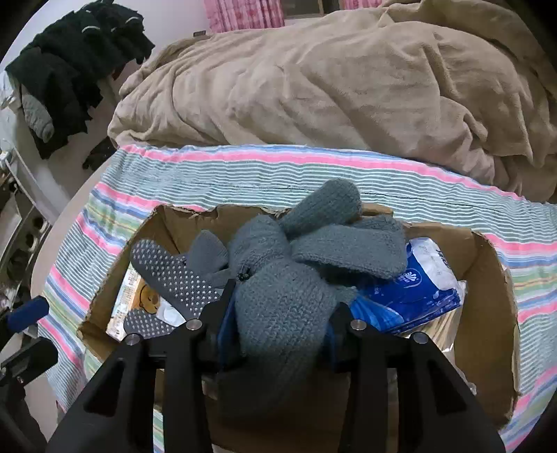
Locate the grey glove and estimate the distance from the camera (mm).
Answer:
(289, 279), 89 mm

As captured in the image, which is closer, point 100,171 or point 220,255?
point 220,255

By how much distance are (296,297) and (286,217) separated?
2.02 inches

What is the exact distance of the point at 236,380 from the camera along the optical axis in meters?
0.077

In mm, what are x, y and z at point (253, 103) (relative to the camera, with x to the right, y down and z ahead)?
(-31, -176, 266)

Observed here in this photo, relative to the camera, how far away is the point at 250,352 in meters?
0.079

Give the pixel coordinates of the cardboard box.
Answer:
(487, 314)

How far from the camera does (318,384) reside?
0.076m

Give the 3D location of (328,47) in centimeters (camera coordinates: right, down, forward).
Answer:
(6.9, -23.2, 19.7)

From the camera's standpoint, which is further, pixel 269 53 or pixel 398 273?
pixel 269 53

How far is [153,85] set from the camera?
0.354m

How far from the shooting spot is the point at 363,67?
178mm

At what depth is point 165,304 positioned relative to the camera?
0.123 meters

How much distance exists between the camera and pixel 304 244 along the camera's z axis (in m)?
0.106

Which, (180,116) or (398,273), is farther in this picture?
(180,116)

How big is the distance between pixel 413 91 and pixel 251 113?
215 millimetres

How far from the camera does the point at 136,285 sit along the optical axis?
12.0cm

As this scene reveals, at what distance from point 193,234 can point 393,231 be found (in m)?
0.141

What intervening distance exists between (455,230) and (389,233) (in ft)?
0.155
